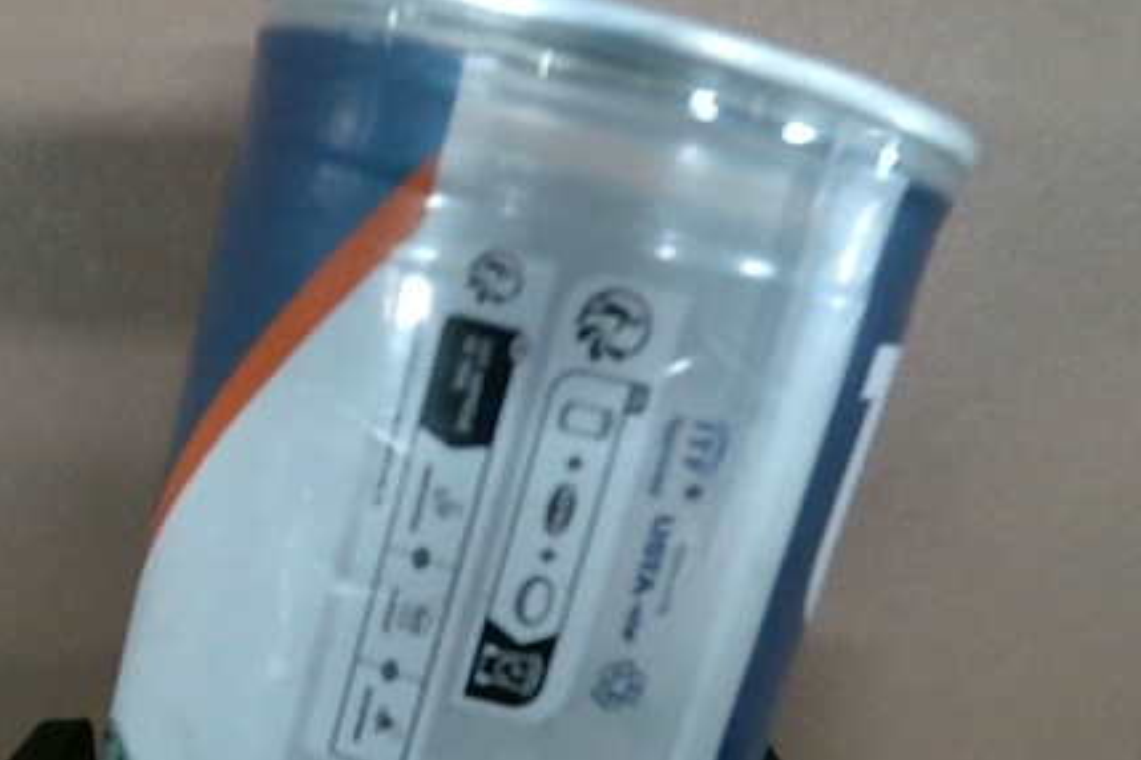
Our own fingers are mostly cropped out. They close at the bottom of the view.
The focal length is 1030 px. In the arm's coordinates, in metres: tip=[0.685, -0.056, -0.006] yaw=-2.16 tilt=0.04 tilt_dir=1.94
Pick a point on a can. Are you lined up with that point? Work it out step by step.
Can: pixel (565, 269)
Where the gripper would land: (401, 734)
Gap right in the image ~ 0.020 m
Gap up in the image ~ 0.077 m
Image right, in the arm's axes = (cos(yaw), sin(yaw)) = (cos(-2.16), sin(-2.16)) = (-0.556, -0.831)
Image up, in the arm's axes = (-sin(yaw), cos(yaw)) = (0.831, -0.556)
Move = gap right * image right + gap up * image up = 0.020 * (-0.556, -0.831) + 0.077 * (0.831, -0.556) = (0.053, -0.059) m
Target = tip + move = (0.685, -0.056) + (0.053, -0.059) = (0.738, -0.115) m
Length of the move = sqrt(0.053**2 + (-0.059)**2) = 0.079 m
Lined up (within 0.02 m)? 0.079 >= 0.02, so no
